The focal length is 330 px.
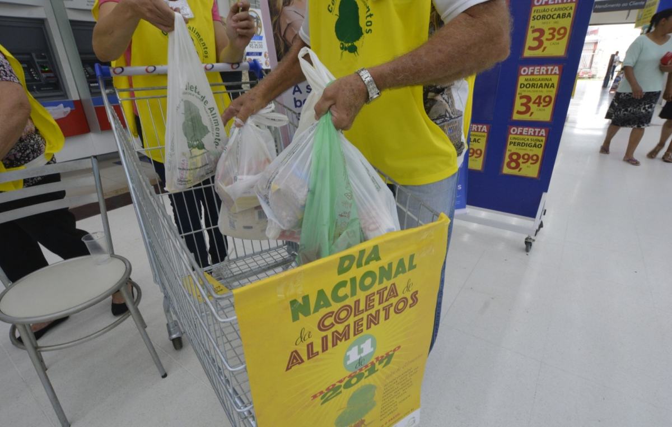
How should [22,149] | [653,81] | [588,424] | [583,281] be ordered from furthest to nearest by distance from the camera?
1. [653,81]
2. [583,281]
3. [22,149]
4. [588,424]

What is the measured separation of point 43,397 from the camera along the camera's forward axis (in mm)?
1408

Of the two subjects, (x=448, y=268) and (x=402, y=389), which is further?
(x=448, y=268)

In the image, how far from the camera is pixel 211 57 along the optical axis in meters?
1.46

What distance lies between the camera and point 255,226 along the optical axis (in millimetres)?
1007

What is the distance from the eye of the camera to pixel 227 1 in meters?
4.33

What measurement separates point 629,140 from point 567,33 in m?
3.22

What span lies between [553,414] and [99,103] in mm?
5665

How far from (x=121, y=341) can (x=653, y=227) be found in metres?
3.71

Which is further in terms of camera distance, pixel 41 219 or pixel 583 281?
pixel 583 281

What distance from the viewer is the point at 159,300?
6.45 feet

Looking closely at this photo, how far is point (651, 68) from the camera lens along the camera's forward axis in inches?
148

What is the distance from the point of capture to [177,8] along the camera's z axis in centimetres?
122

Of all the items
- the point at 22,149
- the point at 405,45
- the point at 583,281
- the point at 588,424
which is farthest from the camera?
the point at 583,281

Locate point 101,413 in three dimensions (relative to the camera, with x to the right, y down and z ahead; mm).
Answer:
(-940, 803, 1331)

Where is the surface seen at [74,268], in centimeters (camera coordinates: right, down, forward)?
(-107, 23, 136)

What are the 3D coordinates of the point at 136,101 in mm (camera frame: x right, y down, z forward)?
(-796, -449, 1327)

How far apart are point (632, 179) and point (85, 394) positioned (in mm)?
4973

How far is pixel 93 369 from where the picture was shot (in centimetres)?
153

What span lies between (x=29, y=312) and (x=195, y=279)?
94cm

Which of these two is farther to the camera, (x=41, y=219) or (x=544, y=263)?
(x=544, y=263)

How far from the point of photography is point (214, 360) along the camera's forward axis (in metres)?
0.79

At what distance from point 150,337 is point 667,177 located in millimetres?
5117
